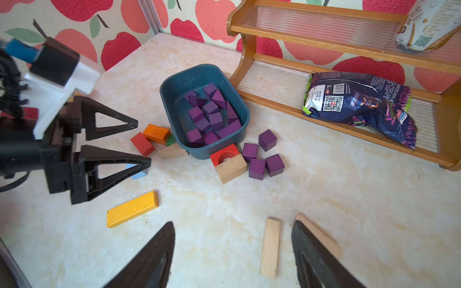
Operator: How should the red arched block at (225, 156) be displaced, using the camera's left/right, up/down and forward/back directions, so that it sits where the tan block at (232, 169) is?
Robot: right by 0.6 in, down by 0.9 in, back by 1.2 in
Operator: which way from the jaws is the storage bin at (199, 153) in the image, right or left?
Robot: left
